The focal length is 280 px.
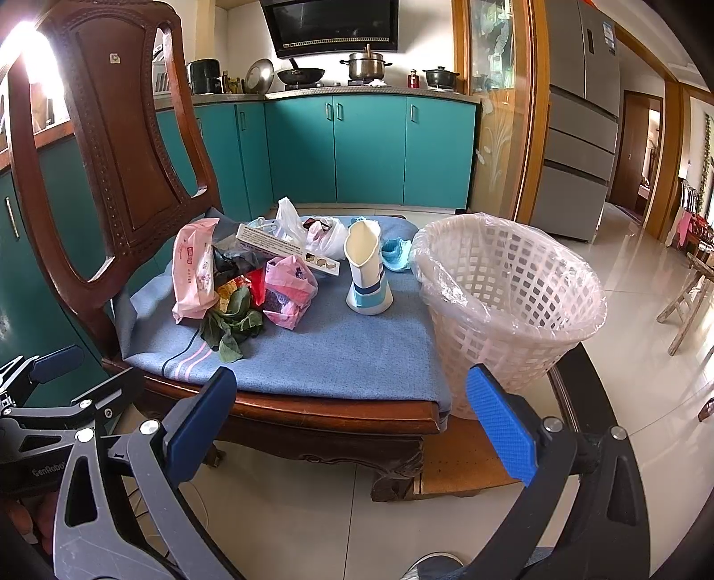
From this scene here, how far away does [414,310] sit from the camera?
0.993 ft

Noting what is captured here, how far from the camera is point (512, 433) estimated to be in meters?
0.067

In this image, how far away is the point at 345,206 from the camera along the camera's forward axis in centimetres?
166.7

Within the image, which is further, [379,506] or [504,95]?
[504,95]

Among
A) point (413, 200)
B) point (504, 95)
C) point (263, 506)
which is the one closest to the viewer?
point (263, 506)

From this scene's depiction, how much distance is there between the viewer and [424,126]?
132.3 cm

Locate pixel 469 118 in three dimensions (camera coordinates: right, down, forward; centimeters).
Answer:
(67.0, -99.0, 125.6)

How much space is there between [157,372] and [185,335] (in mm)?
66

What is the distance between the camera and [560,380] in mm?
644

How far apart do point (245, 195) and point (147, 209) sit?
1.058 m

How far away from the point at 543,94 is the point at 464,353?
1.282 metres

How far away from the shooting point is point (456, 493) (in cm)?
31.1

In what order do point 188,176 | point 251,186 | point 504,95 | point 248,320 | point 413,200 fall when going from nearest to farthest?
point 248,320
point 188,176
point 504,95
point 251,186
point 413,200

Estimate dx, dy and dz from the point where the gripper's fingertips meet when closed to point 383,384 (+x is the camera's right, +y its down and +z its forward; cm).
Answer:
(2.4, 4.5, 9.7)

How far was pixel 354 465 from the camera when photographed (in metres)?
0.522

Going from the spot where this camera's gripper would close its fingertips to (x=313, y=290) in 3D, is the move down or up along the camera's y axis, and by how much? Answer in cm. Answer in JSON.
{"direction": "up", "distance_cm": 3.6}

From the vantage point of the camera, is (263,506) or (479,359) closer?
(479,359)

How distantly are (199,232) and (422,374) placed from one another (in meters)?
0.298

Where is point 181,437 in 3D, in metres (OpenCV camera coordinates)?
(-0.051, 0.044, 0.061)

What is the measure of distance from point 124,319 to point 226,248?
0.166 metres

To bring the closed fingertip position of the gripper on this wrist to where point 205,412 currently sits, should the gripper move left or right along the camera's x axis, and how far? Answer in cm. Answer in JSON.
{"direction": "left", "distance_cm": 5.2}

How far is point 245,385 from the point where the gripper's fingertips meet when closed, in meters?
0.142

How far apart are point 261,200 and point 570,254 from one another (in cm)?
152.0

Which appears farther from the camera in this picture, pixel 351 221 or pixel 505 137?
pixel 505 137

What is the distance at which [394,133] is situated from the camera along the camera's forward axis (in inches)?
53.97

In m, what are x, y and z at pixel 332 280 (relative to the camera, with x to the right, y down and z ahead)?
(-0.027, -0.012, 0.356)

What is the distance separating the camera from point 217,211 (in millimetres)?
491
